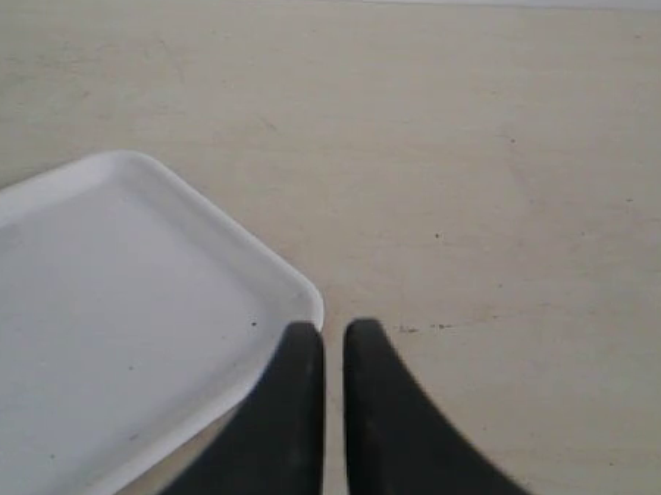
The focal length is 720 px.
[request] Quick one: the surface at (295, 387) nearer the lens than the tray near (59, 340)?
a: No
b: Yes
[reply] b
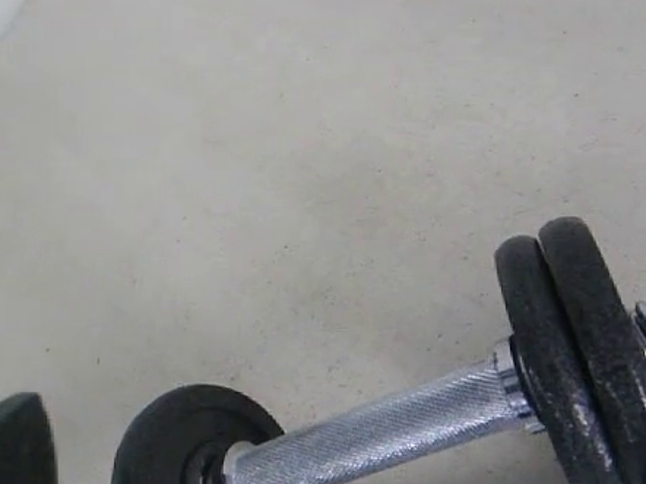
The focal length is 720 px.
[request] Quick one: the bar near (366, 436) nearer the lens than the black plate near (604, 350)?
a: Yes
b: No
[reply] b
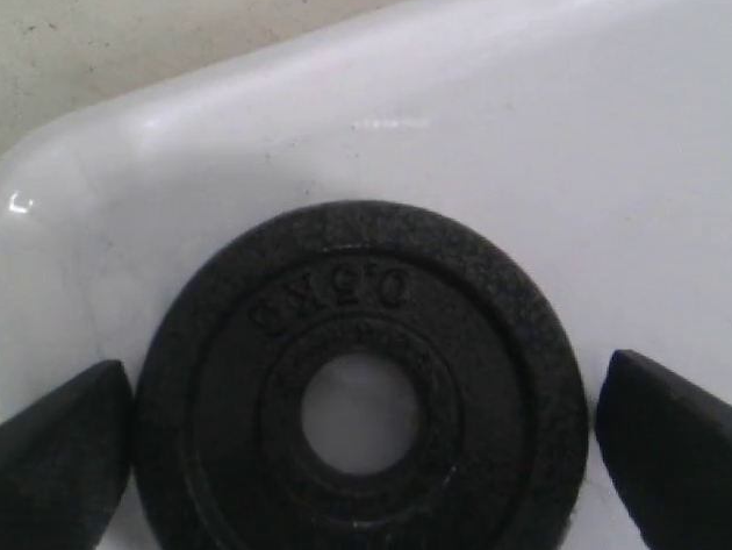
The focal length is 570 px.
[request] Quick one: the surface at (636, 434) nearer the lens than the white tray near (461, 135)?
a: No
b: Yes
[reply] b
